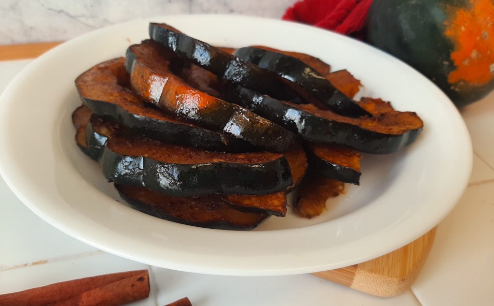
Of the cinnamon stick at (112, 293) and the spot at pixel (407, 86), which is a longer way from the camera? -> the spot at pixel (407, 86)
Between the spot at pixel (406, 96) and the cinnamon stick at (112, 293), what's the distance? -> about 26.7 centimeters
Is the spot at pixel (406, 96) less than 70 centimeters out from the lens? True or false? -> true
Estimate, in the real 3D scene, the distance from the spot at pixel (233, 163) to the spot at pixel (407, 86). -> about 19.8 centimeters
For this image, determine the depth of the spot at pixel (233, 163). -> about 29.0 centimeters
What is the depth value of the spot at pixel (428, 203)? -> about 30.1 centimeters
